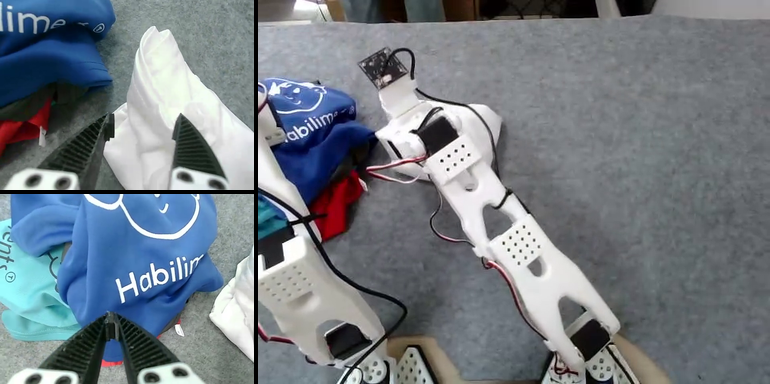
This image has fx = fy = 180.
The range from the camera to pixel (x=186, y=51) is 20.3 centimetres.
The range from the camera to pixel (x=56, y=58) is 13.3 centimetres.
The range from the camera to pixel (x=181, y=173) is 7.6 centimetres.
